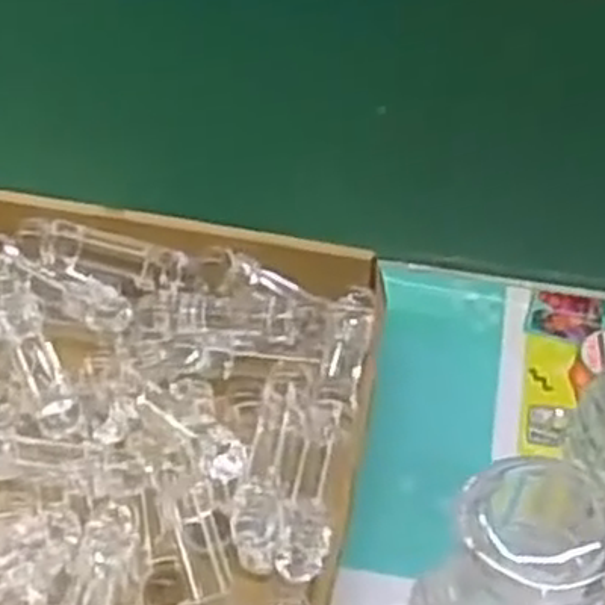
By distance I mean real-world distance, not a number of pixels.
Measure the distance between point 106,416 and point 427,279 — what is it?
0.195m

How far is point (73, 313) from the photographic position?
1.773ft

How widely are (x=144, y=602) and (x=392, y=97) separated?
68.8 cm

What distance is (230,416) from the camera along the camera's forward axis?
523 millimetres

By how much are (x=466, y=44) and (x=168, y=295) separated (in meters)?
0.561

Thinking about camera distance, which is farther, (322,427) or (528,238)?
(528,238)

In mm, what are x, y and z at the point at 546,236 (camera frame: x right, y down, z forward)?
(237, -64, 1005)

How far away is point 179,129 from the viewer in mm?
1119

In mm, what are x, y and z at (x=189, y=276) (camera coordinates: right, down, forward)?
(-56, -14, 544)

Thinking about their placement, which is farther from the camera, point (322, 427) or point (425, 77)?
point (425, 77)

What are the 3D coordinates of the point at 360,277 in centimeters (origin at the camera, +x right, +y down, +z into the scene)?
(3.0, -1.3, 53.5)

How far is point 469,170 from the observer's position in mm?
1035

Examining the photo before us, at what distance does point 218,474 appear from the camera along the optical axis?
19.41 inches

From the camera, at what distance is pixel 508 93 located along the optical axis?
0.990 m

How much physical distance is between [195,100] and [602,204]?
432 millimetres

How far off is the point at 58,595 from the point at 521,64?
0.686 metres

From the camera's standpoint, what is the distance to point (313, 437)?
0.489 m

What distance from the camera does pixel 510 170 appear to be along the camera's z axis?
3.314 ft

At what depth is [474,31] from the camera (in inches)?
38.89

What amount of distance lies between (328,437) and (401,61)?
0.636 m
